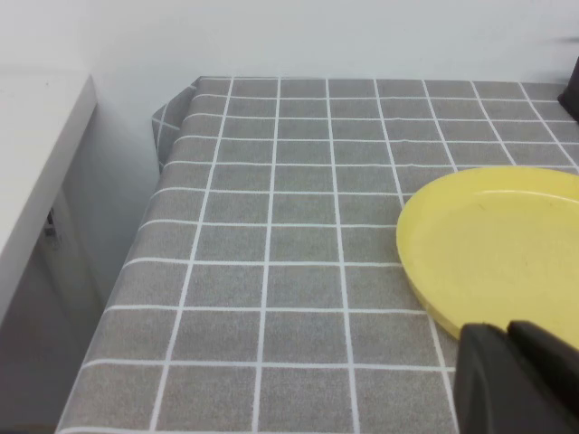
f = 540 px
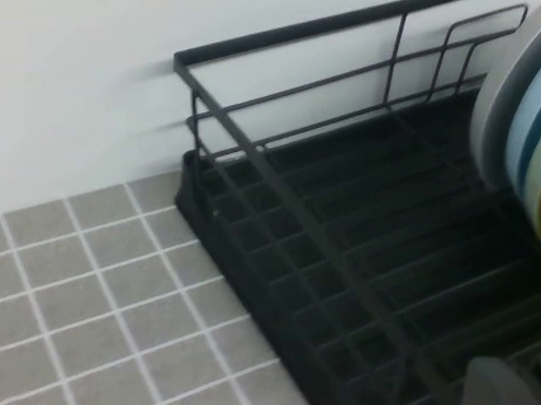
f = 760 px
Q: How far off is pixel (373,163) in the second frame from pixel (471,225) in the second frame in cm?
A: The direct distance between pixel (471,225) in the second frame and pixel (373,163) in the second frame works out to 9.7 cm.
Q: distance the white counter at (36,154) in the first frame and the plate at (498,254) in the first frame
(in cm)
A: From the white counter at (36,154) in the first frame to the plate at (498,254) in the first frame it is 36.6 cm.
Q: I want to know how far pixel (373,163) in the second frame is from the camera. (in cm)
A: Seen from the camera, pixel (373,163) in the second frame lies at a depth of 65.3 cm.
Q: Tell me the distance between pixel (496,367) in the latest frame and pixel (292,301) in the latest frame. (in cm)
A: The 3D distance between pixel (496,367) in the latest frame and pixel (292,301) in the latest frame comes to 43.5 cm.
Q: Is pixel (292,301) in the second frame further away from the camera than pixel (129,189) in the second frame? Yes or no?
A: No.
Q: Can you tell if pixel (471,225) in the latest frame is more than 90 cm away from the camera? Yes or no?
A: No.
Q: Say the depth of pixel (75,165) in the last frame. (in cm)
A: The picture puts pixel (75,165) in the last frame at a depth of 58.6 cm.
